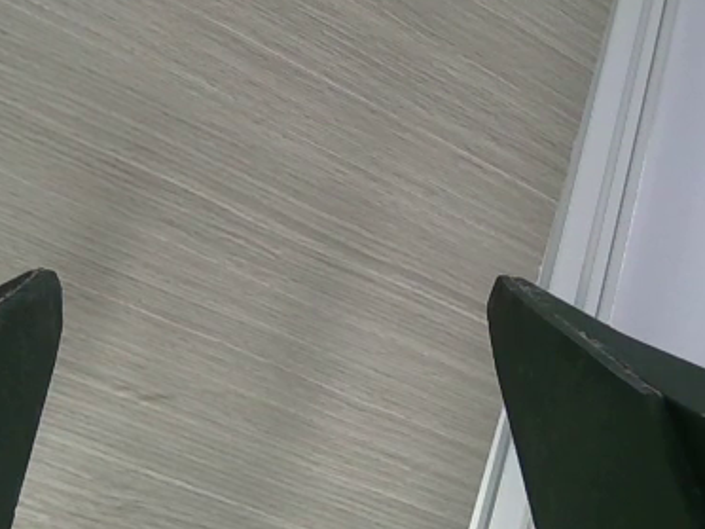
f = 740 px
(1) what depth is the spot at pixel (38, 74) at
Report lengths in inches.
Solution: 13.4 in or so.
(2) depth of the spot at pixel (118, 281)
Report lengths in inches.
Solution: 13.8 in from the camera.
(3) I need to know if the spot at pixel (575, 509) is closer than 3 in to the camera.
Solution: Nope.
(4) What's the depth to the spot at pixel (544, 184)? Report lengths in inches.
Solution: The camera is 18.6 in from the spot at pixel (544, 184).
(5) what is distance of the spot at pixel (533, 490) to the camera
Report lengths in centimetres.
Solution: It's roughly 12.9 cm from the lens.
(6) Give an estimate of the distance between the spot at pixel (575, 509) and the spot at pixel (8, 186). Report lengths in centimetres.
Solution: The distance is about 30.0 cm.
